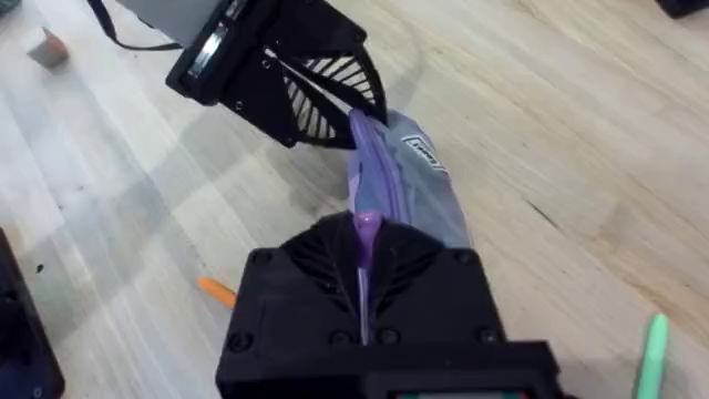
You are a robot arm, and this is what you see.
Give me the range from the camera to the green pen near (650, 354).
approx. 25.5 cm
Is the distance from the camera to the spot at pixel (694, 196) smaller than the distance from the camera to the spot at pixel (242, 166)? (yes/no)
yes
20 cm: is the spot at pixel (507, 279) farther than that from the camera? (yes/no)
yes
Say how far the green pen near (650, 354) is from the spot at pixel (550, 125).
approx. 17.5 cm
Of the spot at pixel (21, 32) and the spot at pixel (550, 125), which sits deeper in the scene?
the spot at pixel (21, 32)
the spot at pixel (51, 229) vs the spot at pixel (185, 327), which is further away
the spot at pixel (51, 229)
